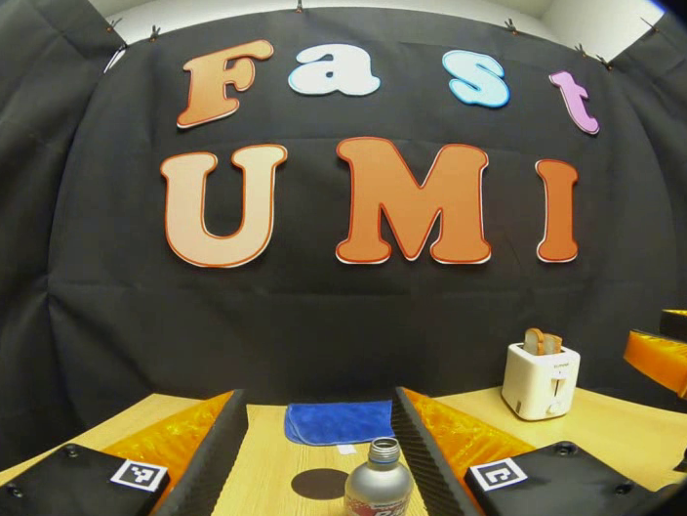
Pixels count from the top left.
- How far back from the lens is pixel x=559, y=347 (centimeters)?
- approx. 51.9 centimeters
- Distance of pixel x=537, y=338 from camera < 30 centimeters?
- no
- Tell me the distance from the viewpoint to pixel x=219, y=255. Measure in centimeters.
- approx. 60.7 centimeters
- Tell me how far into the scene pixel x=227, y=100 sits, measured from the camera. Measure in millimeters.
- approx. 650 millimeters
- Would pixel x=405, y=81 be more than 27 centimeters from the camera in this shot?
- yes
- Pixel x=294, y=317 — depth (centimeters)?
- approx. 61.7 centimeters
